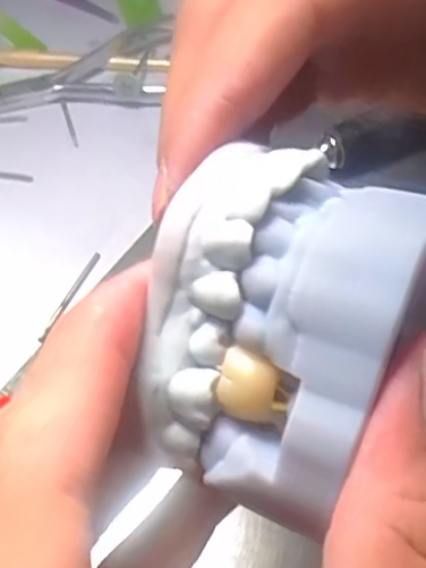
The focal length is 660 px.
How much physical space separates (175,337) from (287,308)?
20mm

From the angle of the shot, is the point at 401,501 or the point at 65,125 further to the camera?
the point at 65,125

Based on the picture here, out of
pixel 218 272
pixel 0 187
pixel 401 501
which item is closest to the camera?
pixel 401 501

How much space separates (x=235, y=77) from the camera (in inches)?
4.62

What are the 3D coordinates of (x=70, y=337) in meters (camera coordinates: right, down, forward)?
(-0.021, 0.008, 0.099)

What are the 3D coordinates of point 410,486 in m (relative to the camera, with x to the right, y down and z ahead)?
(0.026, 0.026, 0.087)

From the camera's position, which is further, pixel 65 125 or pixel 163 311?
pixel 65 125

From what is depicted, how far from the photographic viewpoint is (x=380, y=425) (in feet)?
0.299

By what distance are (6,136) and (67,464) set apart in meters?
0.255

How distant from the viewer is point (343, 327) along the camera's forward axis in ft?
0.311

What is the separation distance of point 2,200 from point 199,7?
0.176 metres

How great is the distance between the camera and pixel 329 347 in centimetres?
9.5

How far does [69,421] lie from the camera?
0.288 feet

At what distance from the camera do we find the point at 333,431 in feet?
0.305

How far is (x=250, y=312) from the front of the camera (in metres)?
0.104

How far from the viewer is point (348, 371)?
3.70 inches

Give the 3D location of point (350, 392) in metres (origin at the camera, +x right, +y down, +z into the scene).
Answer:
(0.019, 0.015, 0.093)

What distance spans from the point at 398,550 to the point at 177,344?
0.045 meters

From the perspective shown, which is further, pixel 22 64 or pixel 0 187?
pixel 22 64

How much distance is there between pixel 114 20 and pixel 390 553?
34.1 centimetres

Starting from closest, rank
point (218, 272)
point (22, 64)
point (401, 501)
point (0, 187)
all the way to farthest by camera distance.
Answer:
point (401, 501)
point (218, 272)
point (0, 187)
point (22, 64)

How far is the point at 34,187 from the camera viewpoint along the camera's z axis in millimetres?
289

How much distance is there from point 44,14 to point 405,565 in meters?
0.361
